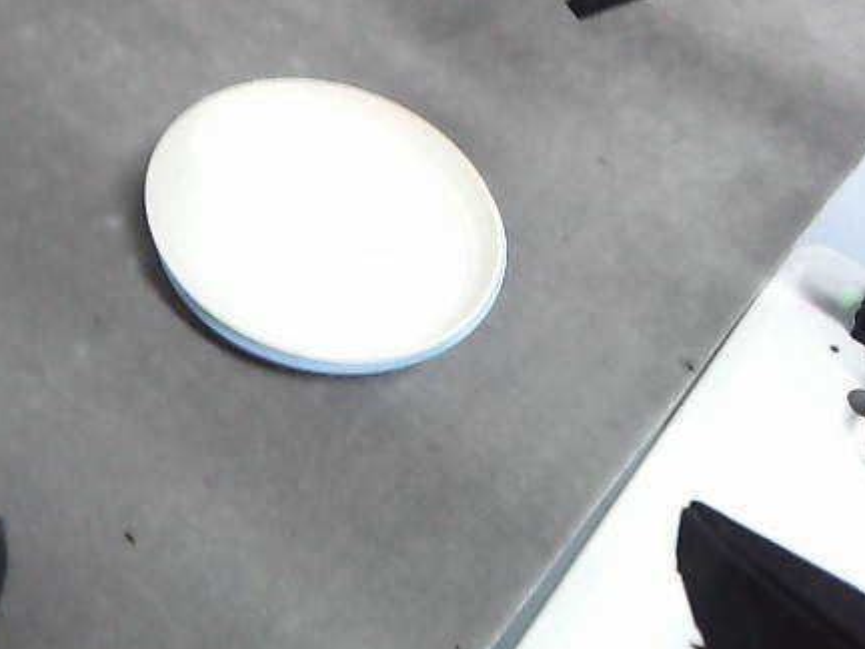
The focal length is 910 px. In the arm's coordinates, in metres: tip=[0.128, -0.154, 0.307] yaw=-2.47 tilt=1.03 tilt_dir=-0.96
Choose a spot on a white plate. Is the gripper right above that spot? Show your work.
White plate: at (327, 223)
Where the gripper would land: below the picture
Error right in the picture ≈ 0.017 m
Error up in the picture ≈ 0.317 m
Picture right, in the arm's axes = (cos(yaw), sin(yaw)) = (cos(-2.47), sin(-2.47)) = (-0.783, -0.622)
Picture up, in the arm's axes = (-sin(yaw), cos(yaw)) = (0.622, -0.783)
Move = error right × picture right + error up × picture up = 0.017 × (-0.783, -0.622) + 0.317 × (0.622, -0.783) = (0.184, -0.259) m
Target = tip + move = (0.128, -0.154) + (0.184, -0.259) = (0.312, -0.413) m
Distance to move = √(0.184² + (-0.259)²) = 0.318 m
Lined up (within 0.02 m)? 0.318 ≥ 0.02, so no
